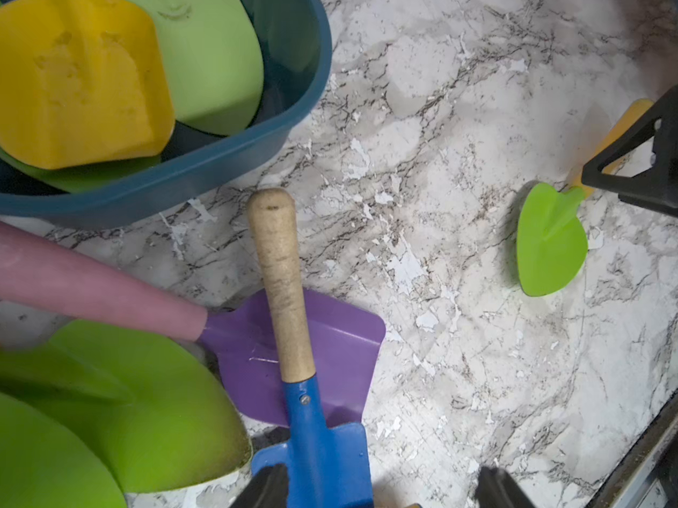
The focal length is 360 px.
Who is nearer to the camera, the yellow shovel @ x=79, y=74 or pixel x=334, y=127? the yellow shovel @ x=79, y=74
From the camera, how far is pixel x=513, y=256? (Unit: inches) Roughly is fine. 11 inches
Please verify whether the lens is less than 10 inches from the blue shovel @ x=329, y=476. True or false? true
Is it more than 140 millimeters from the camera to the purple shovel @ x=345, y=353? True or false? true
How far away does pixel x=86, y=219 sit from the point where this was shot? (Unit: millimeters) 163 millimeters
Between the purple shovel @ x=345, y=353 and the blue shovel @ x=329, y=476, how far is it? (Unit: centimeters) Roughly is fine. 6 centimeters
